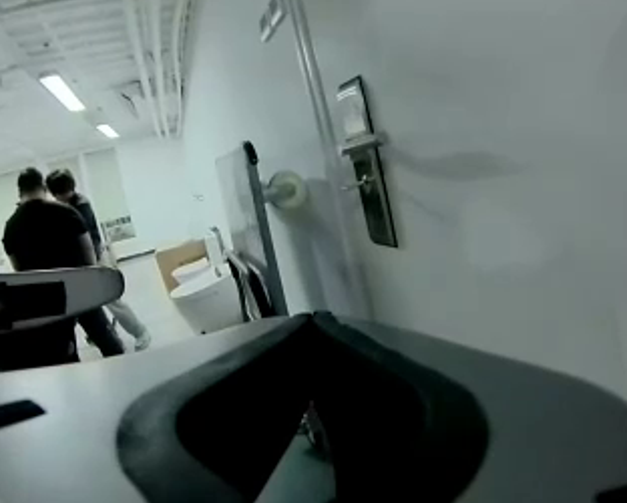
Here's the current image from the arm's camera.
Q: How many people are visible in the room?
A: Two people
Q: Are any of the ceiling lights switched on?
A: Yes, there are lights glowing on the ceiling.
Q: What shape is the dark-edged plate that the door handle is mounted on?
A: It is a long, narrow rectangle.
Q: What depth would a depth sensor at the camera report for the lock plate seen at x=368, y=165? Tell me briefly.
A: That's 0.54 meters.
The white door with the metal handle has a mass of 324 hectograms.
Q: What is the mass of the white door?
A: 324 hectograms
